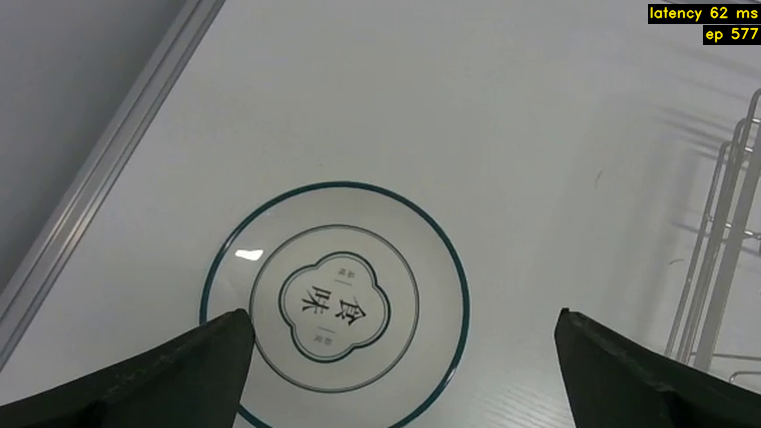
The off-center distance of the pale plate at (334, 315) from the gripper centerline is 5 centimetres left.
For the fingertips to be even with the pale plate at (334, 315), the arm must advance 12 centimetres.
